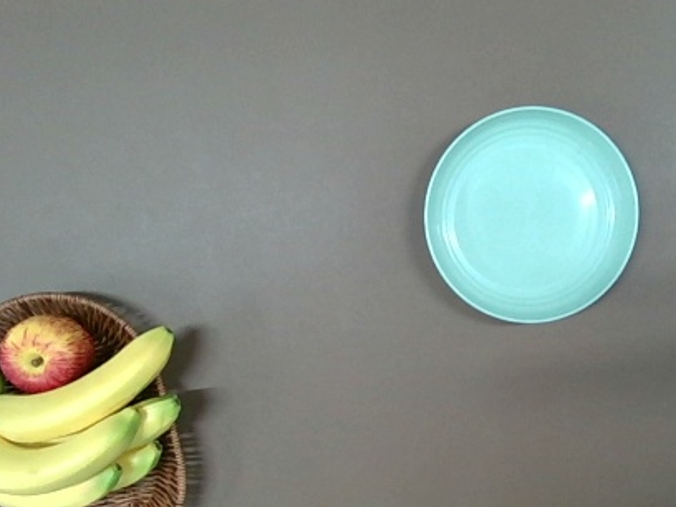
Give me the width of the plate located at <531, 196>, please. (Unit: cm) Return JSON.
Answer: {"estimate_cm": 20.0}
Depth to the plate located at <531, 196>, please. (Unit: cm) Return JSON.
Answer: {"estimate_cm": 61.1}
